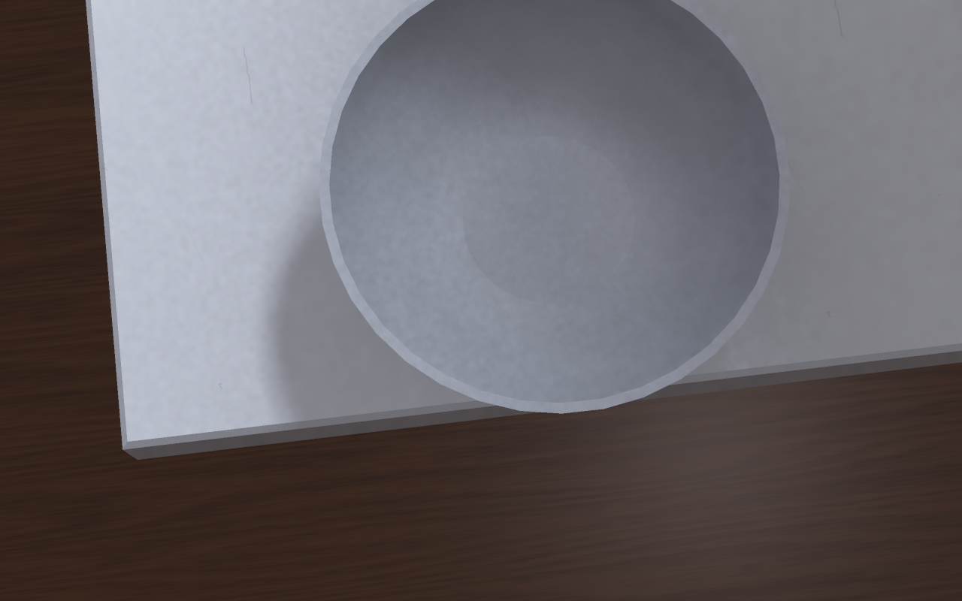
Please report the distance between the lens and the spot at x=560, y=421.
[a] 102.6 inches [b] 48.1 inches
b
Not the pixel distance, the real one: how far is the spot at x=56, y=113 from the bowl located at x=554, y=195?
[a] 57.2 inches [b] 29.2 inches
b
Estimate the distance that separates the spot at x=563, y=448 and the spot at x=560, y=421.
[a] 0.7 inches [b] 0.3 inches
a
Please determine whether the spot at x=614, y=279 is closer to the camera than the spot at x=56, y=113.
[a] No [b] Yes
b
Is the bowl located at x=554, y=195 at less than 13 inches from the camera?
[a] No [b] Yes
a
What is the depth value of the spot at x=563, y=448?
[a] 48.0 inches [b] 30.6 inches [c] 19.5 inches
a
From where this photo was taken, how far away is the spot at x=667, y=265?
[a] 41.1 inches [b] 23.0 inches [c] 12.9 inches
b
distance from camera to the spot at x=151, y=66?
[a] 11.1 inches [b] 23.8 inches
b
